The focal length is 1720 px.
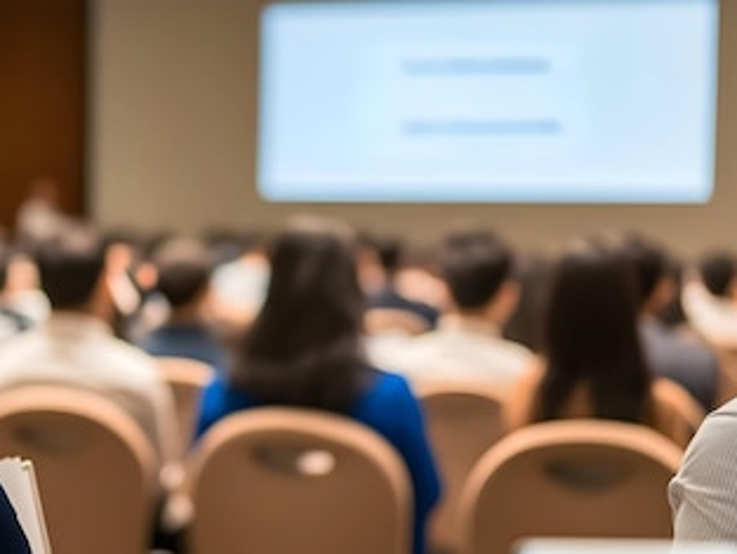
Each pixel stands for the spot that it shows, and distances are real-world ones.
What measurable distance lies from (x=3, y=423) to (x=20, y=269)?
16.9 ft

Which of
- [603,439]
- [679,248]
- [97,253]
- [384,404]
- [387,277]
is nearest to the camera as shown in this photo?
[603,439]

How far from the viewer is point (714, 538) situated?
1814 millimetres

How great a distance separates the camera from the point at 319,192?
563 inches

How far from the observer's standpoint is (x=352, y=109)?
13911 millimetres

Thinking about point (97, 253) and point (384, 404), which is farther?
point (97, 253)

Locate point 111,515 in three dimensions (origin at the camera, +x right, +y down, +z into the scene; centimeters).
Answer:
(-58, 54, 387)

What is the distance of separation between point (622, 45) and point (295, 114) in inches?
110

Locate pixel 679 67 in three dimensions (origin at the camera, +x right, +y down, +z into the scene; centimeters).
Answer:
(231, -156, 1299)

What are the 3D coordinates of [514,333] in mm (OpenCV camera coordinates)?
(545, 211, 6490)

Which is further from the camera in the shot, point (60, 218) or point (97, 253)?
point (60, 218)

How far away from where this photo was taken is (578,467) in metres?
3.54

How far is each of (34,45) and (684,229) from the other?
635cm

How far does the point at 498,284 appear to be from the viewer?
554 centimetres

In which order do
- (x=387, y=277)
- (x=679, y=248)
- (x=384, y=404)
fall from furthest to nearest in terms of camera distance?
1. (x=679, y=248)
2. (x=387, y=277)
3. (x=384, y=404)

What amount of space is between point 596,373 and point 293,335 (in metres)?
0.72

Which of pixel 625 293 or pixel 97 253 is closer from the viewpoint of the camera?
pixel 625 293

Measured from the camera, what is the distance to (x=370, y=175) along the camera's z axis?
14.0 meters

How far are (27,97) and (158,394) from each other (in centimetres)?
1190

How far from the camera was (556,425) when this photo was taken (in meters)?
3.46

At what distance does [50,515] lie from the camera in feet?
12.8

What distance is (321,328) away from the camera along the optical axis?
4.13 metres

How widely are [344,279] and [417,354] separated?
1157 millimetres
